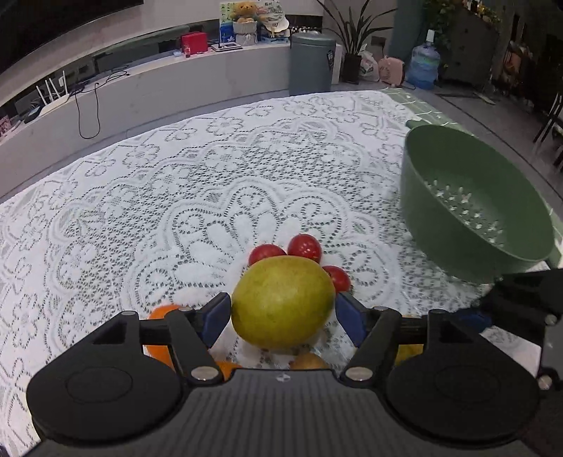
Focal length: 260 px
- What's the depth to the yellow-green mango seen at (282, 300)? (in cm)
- It's roughly 14.5cm from the lens.
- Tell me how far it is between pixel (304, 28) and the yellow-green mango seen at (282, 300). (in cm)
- ~185.9cm
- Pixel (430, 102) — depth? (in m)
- It's about 1.629m away.
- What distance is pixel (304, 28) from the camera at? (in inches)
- Its depth is about 52.9in.
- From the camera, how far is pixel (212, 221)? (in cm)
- It's roughly 25.6cm from the lens.
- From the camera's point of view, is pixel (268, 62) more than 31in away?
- Yes.
